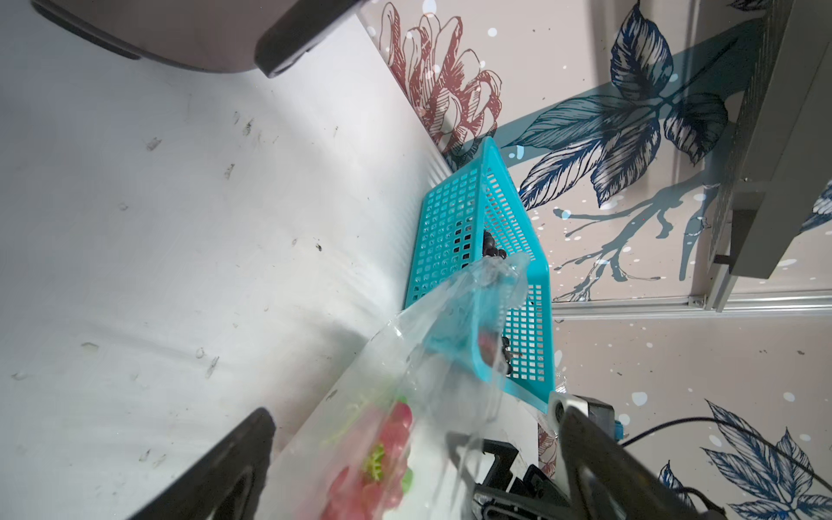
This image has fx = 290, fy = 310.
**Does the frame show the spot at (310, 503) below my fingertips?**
Yes

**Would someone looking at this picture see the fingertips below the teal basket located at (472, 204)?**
Yes

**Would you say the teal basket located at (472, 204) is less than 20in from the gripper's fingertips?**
Yes

